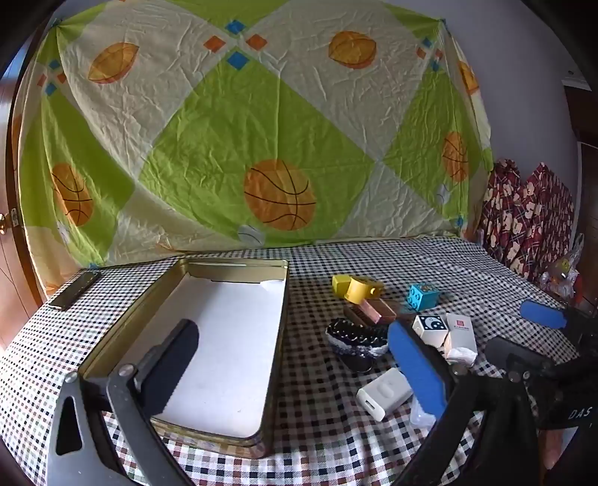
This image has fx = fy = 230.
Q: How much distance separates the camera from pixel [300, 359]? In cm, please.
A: Approx. 23.8 cm.
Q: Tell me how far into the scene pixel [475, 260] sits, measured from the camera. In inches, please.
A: Approx. 18.1 in.
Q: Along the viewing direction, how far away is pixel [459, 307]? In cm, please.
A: Approx. 29.9 cm.
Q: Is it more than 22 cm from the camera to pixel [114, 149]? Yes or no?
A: Yes.
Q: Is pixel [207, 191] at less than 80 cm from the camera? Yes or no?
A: Yes.
